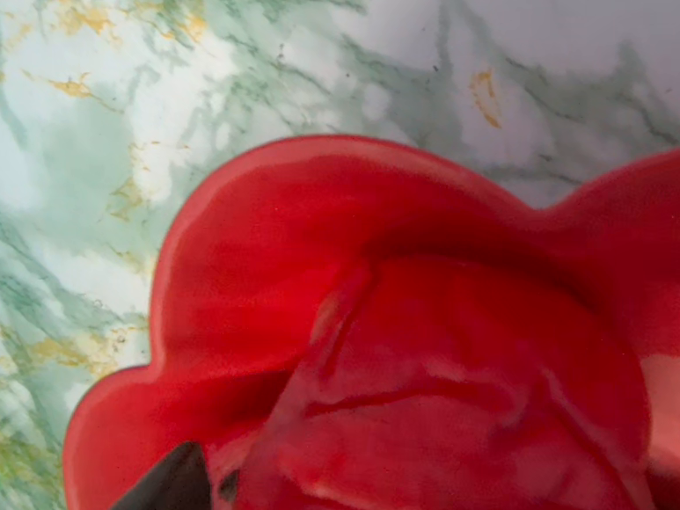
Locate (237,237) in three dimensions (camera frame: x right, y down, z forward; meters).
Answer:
(-0.017, -0.004, 0.111)

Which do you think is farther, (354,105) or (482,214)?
(354,105)

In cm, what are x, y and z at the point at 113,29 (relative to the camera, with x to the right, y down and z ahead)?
(-6.3, -6.2, 17.7)

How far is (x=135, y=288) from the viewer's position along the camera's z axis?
0.719 ft

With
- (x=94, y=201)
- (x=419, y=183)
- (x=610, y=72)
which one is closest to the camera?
(x=419, y=183)

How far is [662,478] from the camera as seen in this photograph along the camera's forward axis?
0.434 ft

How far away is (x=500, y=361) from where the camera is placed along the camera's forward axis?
8.4 cm

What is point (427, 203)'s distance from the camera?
3.56 inches

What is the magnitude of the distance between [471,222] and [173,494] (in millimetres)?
55

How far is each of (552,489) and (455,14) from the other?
0.279 feet

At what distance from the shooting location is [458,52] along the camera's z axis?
0.120m

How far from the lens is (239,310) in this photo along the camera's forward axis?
0.127m

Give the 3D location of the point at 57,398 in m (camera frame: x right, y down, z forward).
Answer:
(-0.106, 0.049, 0.275)

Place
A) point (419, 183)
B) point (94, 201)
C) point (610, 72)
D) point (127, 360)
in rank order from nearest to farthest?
point (419, 183) < point (610, 72) < point (94, 201) < point (127, 360)

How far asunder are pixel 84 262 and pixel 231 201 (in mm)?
144

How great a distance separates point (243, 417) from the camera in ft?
0.498

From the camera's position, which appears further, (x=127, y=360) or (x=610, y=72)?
(x=127, y=360)

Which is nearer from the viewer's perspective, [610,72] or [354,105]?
[610,72]

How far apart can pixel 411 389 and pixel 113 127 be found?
0.143 m

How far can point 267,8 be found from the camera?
0.471 ft

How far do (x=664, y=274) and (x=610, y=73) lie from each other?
38 millimetres

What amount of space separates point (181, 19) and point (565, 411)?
134mm

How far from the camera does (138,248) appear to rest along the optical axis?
0.210 meters
